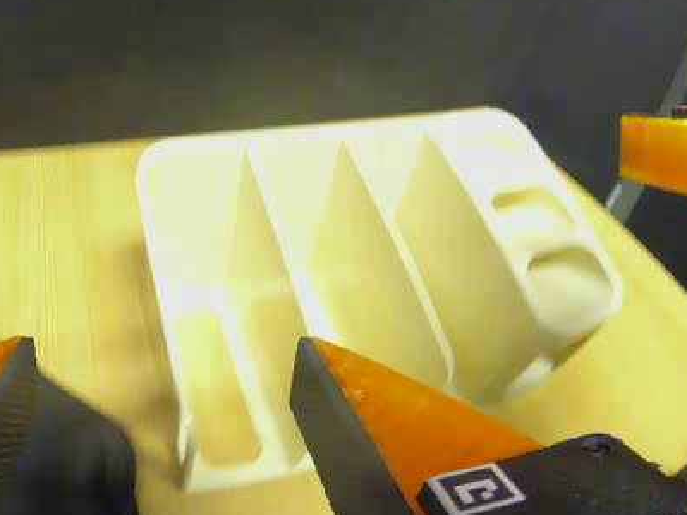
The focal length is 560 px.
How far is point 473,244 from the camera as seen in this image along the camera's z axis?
0.459 m

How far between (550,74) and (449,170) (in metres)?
0.531

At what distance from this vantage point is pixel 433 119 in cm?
50.0

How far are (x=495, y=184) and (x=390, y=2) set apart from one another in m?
0.339

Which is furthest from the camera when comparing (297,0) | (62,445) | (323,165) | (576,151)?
(576,151)

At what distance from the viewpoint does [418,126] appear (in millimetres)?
497

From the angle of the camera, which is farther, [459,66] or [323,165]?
[459,66]

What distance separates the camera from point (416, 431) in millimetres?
112

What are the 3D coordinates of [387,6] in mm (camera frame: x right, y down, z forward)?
(75, -352, 640)

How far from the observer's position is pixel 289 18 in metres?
0.595

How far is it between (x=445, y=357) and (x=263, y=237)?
17.2 cm

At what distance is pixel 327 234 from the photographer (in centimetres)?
52.5

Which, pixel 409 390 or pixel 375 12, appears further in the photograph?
pixel 375 12

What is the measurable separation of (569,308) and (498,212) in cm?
11.2

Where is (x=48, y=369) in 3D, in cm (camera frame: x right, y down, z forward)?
(-24.0, 12.1, 41.8)

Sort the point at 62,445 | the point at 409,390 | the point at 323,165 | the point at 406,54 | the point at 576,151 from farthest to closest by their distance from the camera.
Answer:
the point at 576,151
the point at 406,54
the point at 323,165
the point at 62,445
the point at 409,390

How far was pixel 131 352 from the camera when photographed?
456 mm

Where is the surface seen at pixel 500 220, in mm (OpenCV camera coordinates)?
(134, -28, 454)

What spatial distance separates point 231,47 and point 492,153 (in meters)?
0.339

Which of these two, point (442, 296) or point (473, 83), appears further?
point (473, 83)

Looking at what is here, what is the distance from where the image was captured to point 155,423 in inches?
16.42

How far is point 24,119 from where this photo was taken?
56.2 cm

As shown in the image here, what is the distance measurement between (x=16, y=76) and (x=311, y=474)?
557 mm
